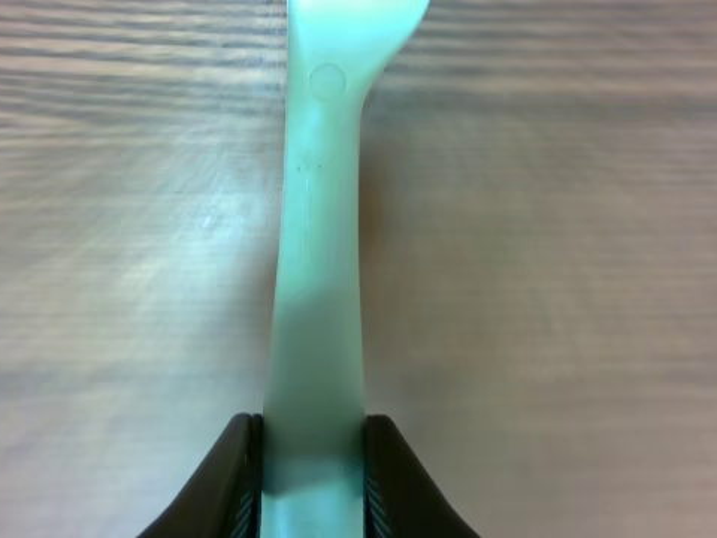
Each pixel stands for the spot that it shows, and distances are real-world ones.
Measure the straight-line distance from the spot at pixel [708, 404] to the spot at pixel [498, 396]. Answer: 74 mm
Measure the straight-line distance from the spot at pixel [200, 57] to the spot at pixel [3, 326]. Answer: 113 mm
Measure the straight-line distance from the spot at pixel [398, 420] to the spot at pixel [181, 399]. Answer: 77 mm
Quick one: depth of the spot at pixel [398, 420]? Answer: 174 mm
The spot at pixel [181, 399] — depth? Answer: 165 mm
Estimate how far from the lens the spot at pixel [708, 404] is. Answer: 183 mm
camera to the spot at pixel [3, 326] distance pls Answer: 154 mm
